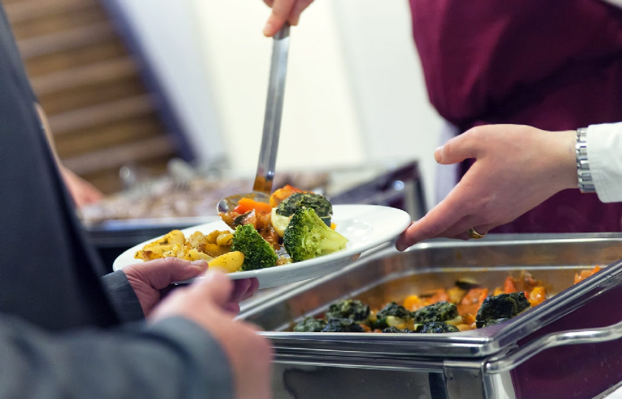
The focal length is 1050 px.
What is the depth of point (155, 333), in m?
0.69
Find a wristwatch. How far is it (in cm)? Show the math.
Location: (584, 162)
Opposite edges: (579, 129), (587, 192)
Size in pixels = √((587 − 579)² + (192 − 129)²) = 64 px
True size ≈ 6.0 cm
Distance from the camera = focal length × true size / size in pixels = 1050 × 6.0 / 64 = 98.4 cm
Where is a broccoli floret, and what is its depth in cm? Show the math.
Location: (310, 237)
Opposite edges: (285, 231), (345, 245)
Size in pixels = √((345 − 285)² + (245 − 231)²) = 62 px
True size ≈ 5.7 cm
Distance from the camera = focal length × true size / size in pixels = 1050 × 5.7 / 62 = 96.5 cm
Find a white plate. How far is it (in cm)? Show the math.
Location: (348, 225)
Opposite edges: (115, 269), (409, 222)
Size in pixels = √((409 − 115)² + (269 − 222)²) = 298 px
True size ≈ 27.9 cm
Distance from the camera = focal length × true size / size in pixels = 1050 × 27.9 / 298 = 98.3 cm
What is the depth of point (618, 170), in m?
0.98
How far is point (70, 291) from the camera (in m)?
0.85
